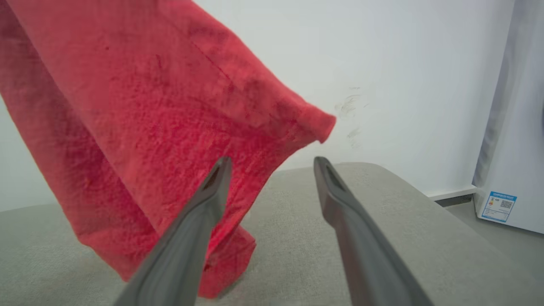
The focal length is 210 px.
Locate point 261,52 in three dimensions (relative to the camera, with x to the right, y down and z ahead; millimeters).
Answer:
(-26, -271, 568)

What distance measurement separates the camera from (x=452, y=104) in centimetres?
66.7

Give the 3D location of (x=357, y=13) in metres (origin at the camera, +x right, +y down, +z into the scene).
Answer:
(0.237, -0.375, 0.556)

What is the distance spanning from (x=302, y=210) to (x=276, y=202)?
5.1cm

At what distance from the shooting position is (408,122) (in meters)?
0.676

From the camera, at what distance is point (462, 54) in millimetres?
611

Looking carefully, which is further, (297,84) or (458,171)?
(458,171)

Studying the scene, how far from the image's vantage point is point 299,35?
0.564 m

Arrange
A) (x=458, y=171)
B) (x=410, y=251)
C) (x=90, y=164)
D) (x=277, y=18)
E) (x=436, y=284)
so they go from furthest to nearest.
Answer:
(x=458, y=171) → (x=277, y=18) → (x=410, y=251) → (x=436, y=284) → (x=90, y=164)

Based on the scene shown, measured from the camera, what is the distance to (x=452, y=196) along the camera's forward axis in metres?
0.787

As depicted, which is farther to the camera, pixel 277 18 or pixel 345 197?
pixel 277 18

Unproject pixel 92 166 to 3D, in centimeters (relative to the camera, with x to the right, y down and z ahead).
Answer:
(-14.3, 1.3, 16.1)

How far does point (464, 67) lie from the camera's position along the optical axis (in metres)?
0.626

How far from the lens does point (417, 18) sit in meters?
0.569

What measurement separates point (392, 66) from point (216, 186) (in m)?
0.705

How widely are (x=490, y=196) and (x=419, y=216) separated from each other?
66.4 cm

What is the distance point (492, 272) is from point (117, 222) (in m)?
0.402

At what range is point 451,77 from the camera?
0.635 metres

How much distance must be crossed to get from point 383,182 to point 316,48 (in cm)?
40.0

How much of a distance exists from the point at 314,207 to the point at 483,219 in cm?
78.0

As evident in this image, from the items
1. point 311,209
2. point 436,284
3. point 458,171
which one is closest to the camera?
point 436,284

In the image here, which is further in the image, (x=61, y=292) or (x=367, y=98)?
(x=367, y=98)

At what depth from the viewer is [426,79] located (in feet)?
2.073
